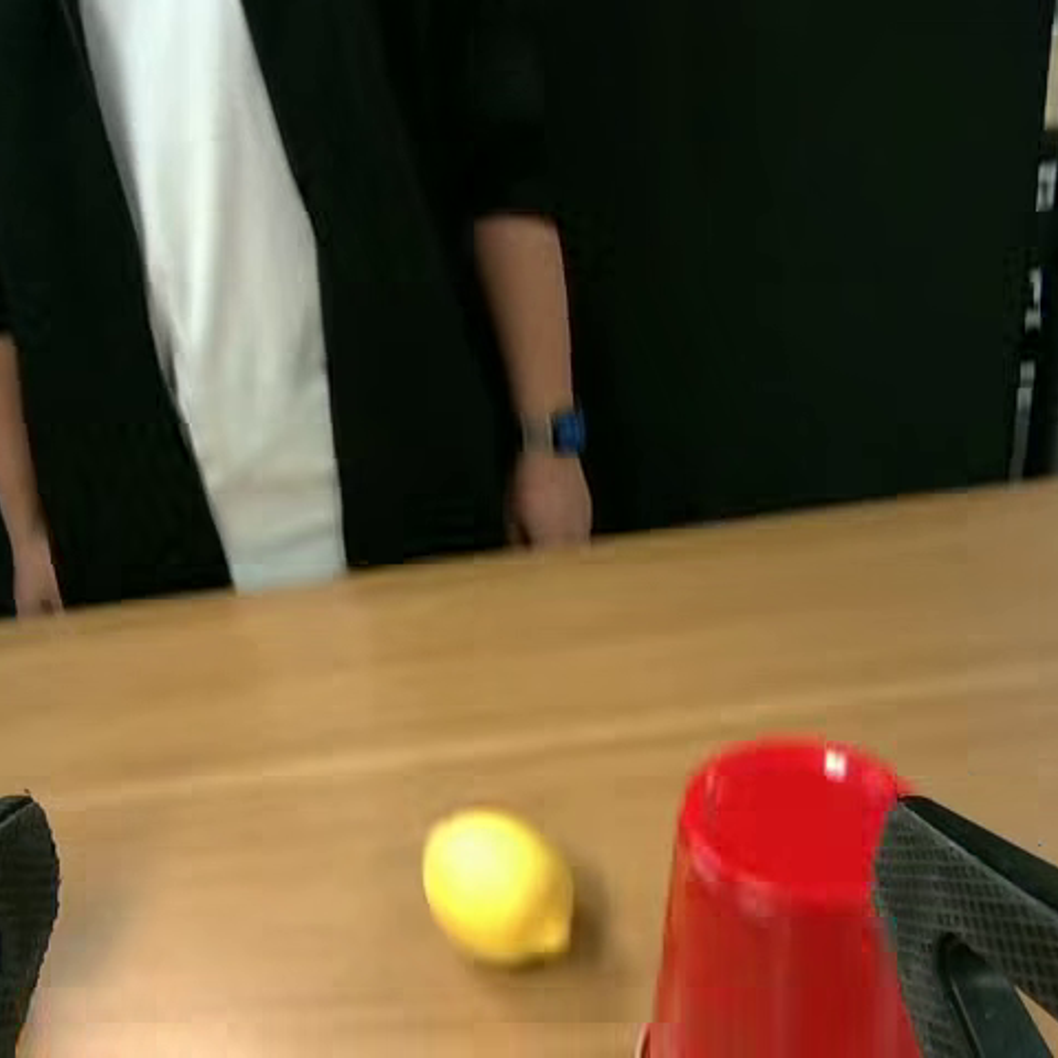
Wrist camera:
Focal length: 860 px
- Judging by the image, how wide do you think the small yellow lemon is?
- 2.2 in.
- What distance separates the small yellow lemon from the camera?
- 12.2 in.
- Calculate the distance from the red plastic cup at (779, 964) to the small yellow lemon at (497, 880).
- 5.0 in.
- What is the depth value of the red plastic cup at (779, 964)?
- 8.0 in.
